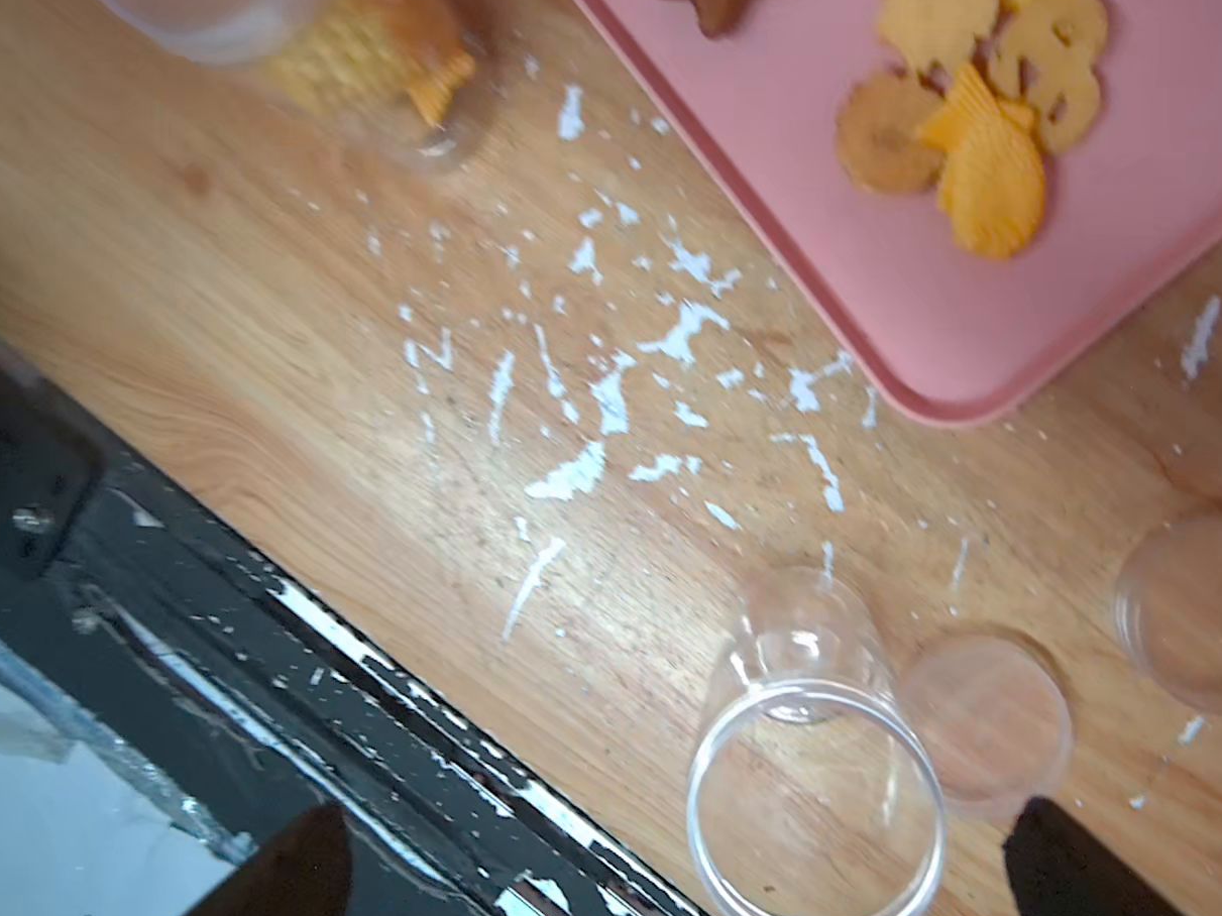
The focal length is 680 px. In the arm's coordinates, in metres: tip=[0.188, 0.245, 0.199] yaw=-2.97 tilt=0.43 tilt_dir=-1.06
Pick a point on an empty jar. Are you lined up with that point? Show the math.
Empty jar: at (814, 773)
Where the gripper would land: (751, 555)
Error right in the picture ≈ 0.028 m
Error up in the picture ≈ -0.086 m
Picture right, in the arm's axes = (cos(yaw), sin(yaw)) = (cos(-2.97), sin(-2.97)) = (-0.985, -0.171)
Picture up, in the arm's axes = (-sin(yaw), cos(yaw)) = (0.171, -0.985)
Move = error right × picture right + error up × picture up = 0.028 × (-0.985, -0.171) + (-0.086) × (0.171, -0.985) = (-0.042, 0.080) m
Goal = tip + move = (0.188, 0.245) + (-0.042, 0.080) = (0.146, 0.325) m
Length of the move = √((-0.042)² + 0.080²) = 0.090 m
Lined up (within 0.02 m)? 0.090 ≥ 0.02, so no
